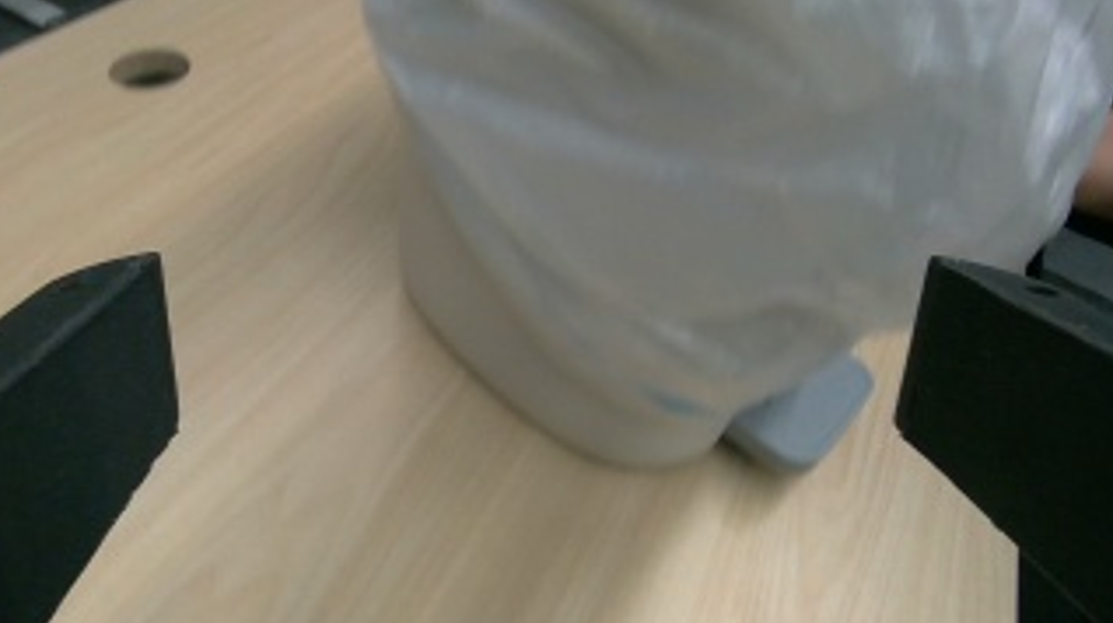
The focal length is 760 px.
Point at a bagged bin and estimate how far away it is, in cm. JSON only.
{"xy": [761, 33], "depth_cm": 15.9}
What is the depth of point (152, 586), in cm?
25.7
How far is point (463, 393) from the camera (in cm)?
32.7
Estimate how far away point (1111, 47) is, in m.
0.16
